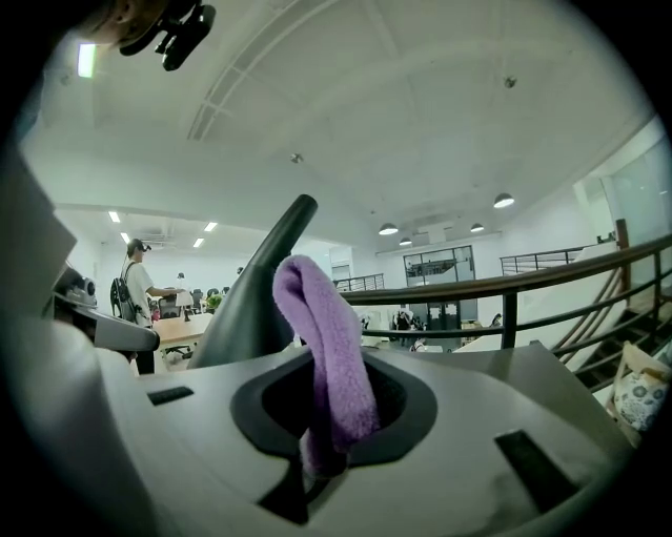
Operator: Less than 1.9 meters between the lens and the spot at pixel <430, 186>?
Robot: No
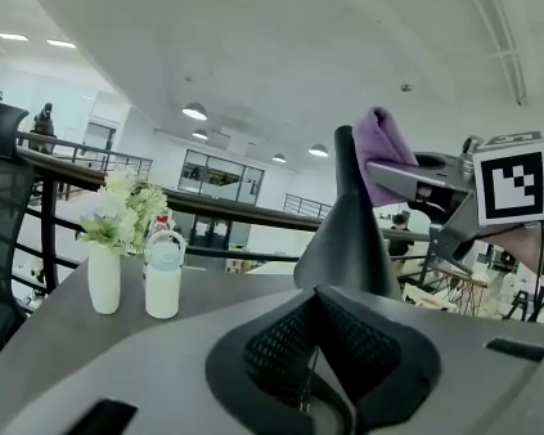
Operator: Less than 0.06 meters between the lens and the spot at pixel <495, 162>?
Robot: No
